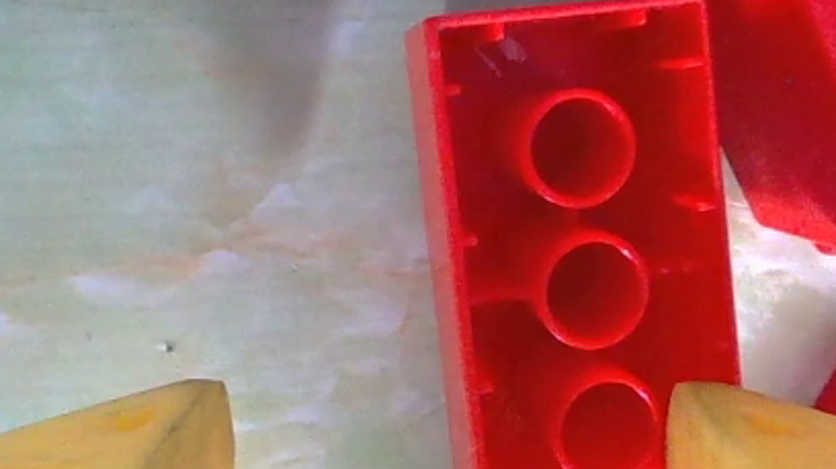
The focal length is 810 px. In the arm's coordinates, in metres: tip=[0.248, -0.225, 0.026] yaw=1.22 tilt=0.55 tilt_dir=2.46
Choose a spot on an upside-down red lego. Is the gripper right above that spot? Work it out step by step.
Upside-down red lego: pixel (582, 285)
Going straight down, the gripper lands at: (446, 369)
Offset right in the image ~ 0.015 m
Offset up in the image ~ 0.011 m
Image right, in the arm's axes = (cos(yaw), sin(yaw)) = (cos(1.22), sin(1.22)) = (0.344, 0.939)
Image up, in the arm's axes = (-sin(yaw), cos(yaw)) = (-0.939, 0.344)
Move = offset right * image right + offset up * image up = 0.015 * (0.344, 0.939) + 0.011 * (-0.939, 0.344) = (-0.005, 0.018) m
Goal = tip + move = (0.248, -0.225) + (-0.005, 0.018) = (0.243, -0.207) m
Length of the move = sqrt((-0.005)**2 + 0.018**2) = 0.019 m
Lined up (within 0.02 m)? 0.019 < 0.02, so yes
